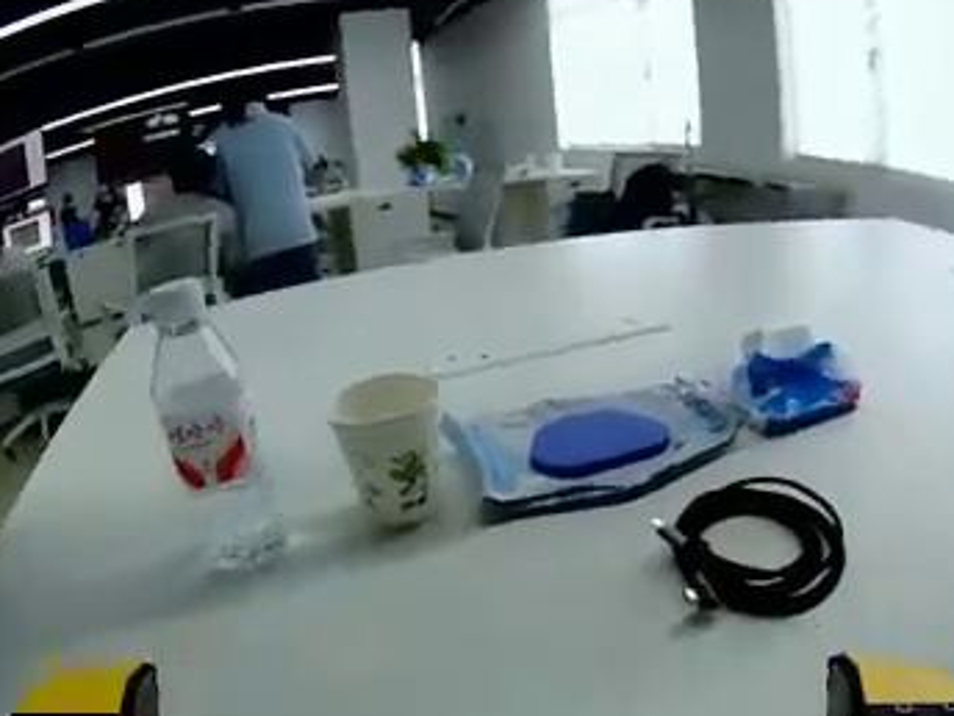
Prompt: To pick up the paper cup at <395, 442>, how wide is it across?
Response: 5.7 centimeters

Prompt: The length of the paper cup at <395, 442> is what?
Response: 10.0 centimeters

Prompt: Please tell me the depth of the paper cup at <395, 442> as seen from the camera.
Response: 34.0 centimeters

